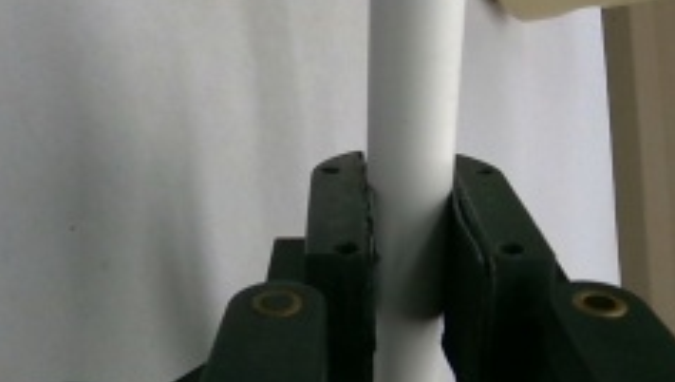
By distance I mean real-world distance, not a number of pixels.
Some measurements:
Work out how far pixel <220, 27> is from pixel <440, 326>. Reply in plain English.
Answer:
From pixel <220, 27> to pixel <440, 326> it is 3.1 inches.
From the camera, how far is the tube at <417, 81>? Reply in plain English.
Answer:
Judging by eye, the tube at <417, 81> is 3.2 inches from the camera.
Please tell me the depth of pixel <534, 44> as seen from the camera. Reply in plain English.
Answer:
The distance from the camera to pixel <534, 44> is 12.0 inches.
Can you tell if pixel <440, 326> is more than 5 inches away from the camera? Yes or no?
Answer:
no
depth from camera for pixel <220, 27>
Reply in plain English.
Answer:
From where the picture was taken, pixel <220, 27> is about 5.3 inches away.
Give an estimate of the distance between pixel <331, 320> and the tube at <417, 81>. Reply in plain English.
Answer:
The real-world distance between pixel <331, 320> and the tube at <417, 81> is approximately 1.3 inches.
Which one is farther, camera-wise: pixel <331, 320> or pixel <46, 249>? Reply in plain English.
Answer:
Seen from the camera, of pixel <331, 320> and pixel <46, 249> the further one is pixel <46, 249>.
